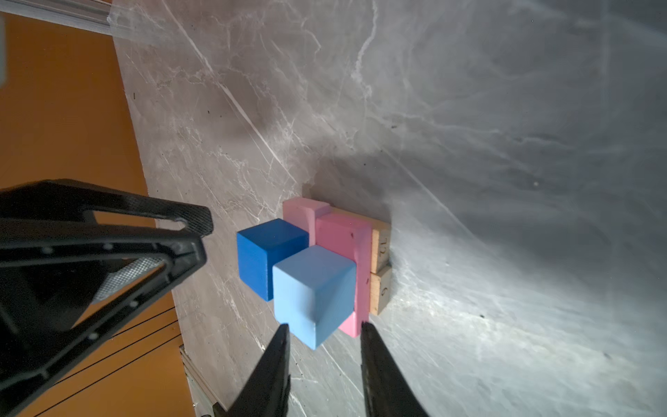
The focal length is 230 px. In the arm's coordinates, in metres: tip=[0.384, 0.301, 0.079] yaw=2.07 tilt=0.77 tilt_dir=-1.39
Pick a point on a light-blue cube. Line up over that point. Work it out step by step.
Light-blue cube: at (313, 288)
Where the gripper would land: (386, 280)
Offset right in the picture ≈ -0.009 m
Offset up in the picture ≈ 0.015 m, ignoring height (the point only appears below the landing spot because of the viewpoint)
Picture right, in the arm's axes = (cos(yaw), sin(yaw)) = (cos(2.07), sin(2.07)) = (-0.479, 0.878)
Picture up, in the arm's axes = (-sin(yaw), cos(yaw)) = (-0.878, -0.479)
Move = offset right * picture right + offset up * picture up = -0.009 * (-0.479, 0.878) + 0.015 * (-0.878, -0.479) = (-0.009, -0.015) m
Goal = tip + move = (0.384, 0.301) + (-0.009, -0.015) = (0.375, 0.286) m
Distance to move = sqrt((-0.009)^2 + (-0.015)^2) = 0.017 m
Lined up already (within 0.02 m)? 0.017 < 0.02, so yes
